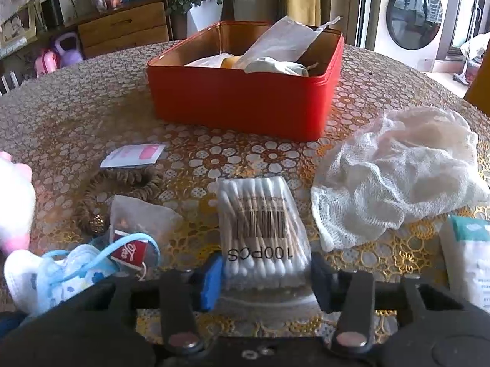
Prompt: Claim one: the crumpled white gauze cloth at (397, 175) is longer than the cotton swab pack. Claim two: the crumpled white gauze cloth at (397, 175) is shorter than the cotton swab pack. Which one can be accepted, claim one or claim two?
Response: claim one

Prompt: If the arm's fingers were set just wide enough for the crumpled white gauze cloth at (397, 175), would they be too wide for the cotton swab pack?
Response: yes

